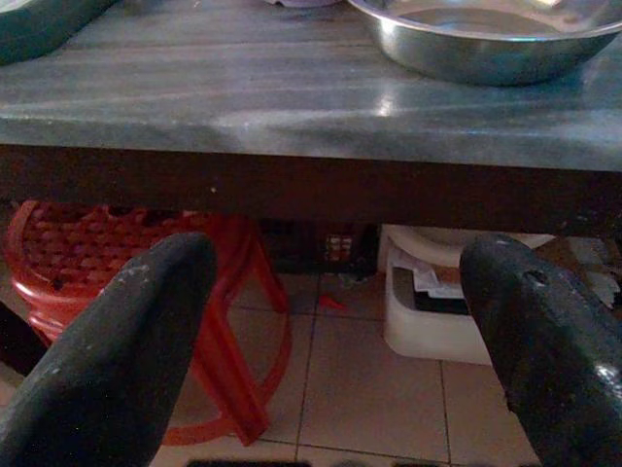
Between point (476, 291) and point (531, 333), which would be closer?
point (531, 333)

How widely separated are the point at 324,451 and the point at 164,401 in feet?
2.52

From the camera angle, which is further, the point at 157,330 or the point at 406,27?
the point at 406,27

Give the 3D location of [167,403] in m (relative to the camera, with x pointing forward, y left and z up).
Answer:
(0.072, 0.027, -0.031)

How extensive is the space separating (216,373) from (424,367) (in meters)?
0.47

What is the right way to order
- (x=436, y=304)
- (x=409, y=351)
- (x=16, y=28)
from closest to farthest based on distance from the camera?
(x=16, y=28) → (x=436, y=304) → (x=409, y=351)

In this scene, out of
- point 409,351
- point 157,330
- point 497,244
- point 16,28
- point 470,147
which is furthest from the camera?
point 409,351

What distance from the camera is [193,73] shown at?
0.665 feet

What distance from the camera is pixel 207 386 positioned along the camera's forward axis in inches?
22.67

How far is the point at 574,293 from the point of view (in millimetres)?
70

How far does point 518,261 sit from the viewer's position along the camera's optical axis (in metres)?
0.08

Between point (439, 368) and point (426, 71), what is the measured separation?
2.525 ft

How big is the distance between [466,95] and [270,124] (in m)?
0.09

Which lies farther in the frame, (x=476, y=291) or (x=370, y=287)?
(x=370, y=287)

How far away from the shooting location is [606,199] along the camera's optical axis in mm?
179

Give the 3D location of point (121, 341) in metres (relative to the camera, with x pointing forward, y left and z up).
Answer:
(0.061, 0.029, -0.017)

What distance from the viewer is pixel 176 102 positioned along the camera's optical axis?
186 millimetres

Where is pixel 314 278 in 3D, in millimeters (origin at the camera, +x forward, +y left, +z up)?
(960, -4, -111)

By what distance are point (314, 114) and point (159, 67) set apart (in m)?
0.09

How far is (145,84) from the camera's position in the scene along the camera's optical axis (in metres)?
0.20

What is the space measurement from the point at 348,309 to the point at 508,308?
0.85m

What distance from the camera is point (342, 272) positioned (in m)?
0.95

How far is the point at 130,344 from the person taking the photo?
6.1 centimetres
